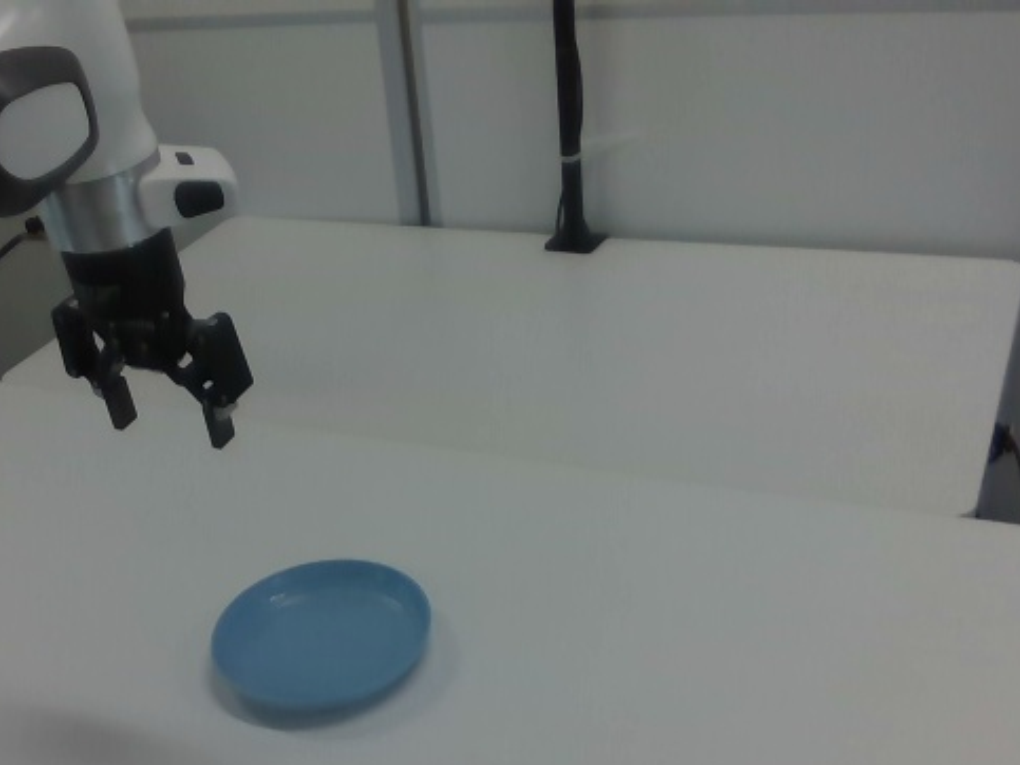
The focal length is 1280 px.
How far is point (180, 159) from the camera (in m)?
0.850
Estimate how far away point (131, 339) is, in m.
0.909
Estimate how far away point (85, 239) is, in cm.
82.7
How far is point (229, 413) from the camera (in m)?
0.928
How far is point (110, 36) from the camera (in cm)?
77.7
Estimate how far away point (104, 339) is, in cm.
92.3
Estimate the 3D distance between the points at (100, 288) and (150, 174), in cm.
8.5
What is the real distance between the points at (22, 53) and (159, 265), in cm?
17.3
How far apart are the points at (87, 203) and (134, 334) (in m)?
0.118
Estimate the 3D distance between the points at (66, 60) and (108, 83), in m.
0.037
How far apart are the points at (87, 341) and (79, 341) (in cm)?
1.0
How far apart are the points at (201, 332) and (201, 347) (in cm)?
1.3
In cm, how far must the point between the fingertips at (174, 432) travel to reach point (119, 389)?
5.3
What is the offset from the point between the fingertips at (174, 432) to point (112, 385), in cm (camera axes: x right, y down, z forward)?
-4.5, -3.5, -0.3
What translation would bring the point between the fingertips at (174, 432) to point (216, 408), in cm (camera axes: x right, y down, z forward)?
3.8, -1.4, -4.8
